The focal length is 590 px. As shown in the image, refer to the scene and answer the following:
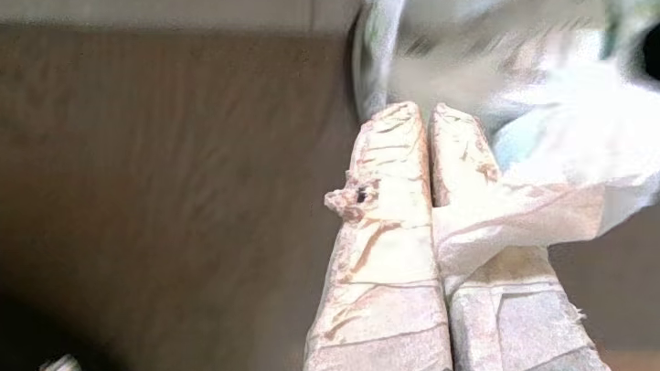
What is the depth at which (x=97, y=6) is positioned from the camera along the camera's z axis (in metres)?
0.66

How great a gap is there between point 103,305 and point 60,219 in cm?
11.2

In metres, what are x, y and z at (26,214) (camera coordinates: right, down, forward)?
(-0.348, 0.032, 0.708)

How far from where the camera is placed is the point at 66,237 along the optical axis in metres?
0.71

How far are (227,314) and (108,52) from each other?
32.8 cm

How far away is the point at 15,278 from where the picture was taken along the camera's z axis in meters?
0.72

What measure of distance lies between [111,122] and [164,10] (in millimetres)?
139

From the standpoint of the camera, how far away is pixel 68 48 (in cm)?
67.1

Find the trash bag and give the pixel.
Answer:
[563, 129]

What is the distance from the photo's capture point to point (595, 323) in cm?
68.9

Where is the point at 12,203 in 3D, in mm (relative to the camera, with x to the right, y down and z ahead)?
(-362, 20, 706)

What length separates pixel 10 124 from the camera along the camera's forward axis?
689 mm

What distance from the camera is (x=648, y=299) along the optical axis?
2.244 ft

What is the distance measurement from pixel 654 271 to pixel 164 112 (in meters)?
0.60

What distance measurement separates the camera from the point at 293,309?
0.71 metres
